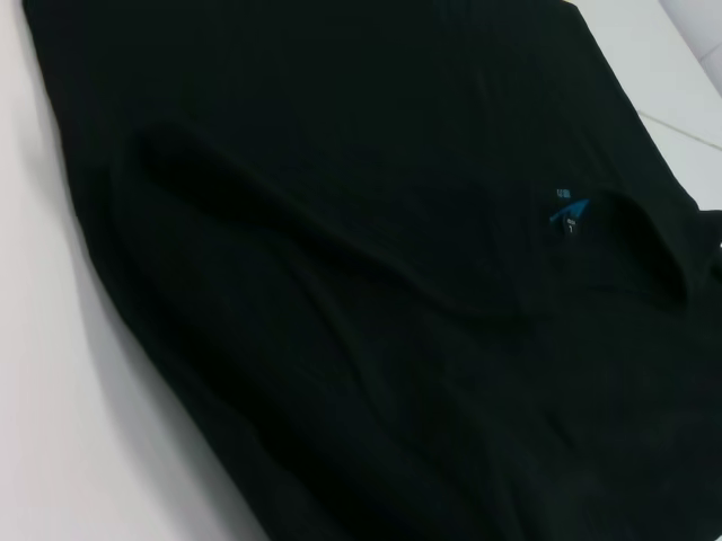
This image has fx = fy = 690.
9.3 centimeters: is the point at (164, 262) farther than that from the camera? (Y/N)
Y
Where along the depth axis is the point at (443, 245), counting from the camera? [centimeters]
31.0 centimeters
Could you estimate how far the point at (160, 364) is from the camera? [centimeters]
19.8 centimeters
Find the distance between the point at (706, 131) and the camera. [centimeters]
72.0 centimeters
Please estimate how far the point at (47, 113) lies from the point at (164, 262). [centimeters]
6.2 centimeters
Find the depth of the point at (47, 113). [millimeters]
217 millimeters
